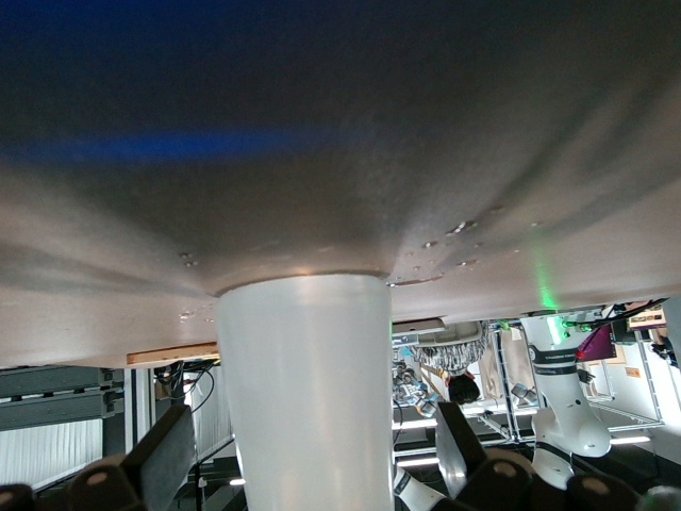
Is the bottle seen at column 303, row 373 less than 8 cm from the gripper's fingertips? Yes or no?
Yes

